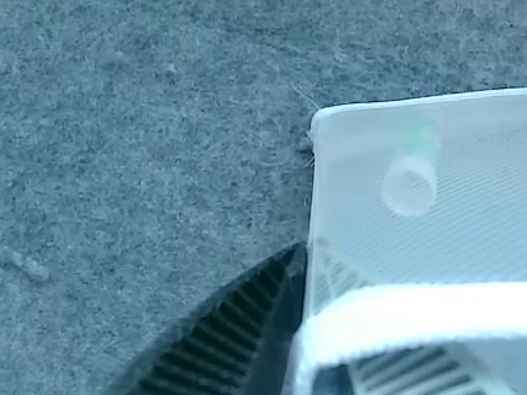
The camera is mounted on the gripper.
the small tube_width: 2.0 centimetres
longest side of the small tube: 4.4 centimetres
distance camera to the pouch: 24.1 centimetres
